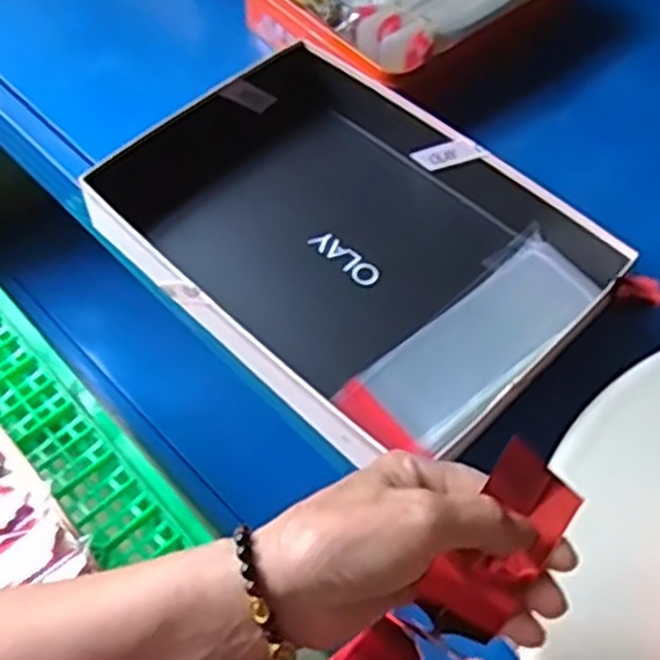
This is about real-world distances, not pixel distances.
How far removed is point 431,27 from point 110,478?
47.3 centimetres

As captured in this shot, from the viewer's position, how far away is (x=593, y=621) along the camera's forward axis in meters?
0.435

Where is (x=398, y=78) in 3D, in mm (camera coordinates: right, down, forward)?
(52, -190, 617)

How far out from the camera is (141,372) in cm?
119.4

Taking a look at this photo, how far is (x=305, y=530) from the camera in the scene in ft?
0.994

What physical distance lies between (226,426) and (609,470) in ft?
2.500

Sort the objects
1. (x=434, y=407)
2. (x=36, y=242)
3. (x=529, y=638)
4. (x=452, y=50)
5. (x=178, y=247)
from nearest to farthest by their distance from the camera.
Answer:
(x=529, y=638)
(x=434, y=407)
(x=178, y=247)
(x=452, y=50)
(x=36, y=242)

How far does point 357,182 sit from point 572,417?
234 millimetres

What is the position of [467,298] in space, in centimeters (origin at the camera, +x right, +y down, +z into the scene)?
(9.1, -2.1, 55.0)

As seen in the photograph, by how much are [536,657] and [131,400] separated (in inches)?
34.70

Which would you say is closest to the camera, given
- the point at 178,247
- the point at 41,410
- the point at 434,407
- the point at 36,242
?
the point at 434,407

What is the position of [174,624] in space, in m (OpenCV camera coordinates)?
(-0.058, 0.109, 0.298)

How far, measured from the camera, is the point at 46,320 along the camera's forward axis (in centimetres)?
117.7

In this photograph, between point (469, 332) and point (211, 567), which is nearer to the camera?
point (211, 567)

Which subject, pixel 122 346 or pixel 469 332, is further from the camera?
pixel 122 346

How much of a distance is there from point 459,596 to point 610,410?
19.8 centimetres

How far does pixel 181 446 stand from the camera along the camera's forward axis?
118.7 centimetres

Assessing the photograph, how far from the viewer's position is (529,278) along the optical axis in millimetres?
554

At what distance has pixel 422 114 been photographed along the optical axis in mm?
616

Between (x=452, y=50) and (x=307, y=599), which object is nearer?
(x=307, y=599)

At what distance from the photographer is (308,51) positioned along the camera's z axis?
0.630 metres

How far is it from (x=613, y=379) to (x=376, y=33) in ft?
1.015

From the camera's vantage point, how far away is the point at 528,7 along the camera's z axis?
65.9cm
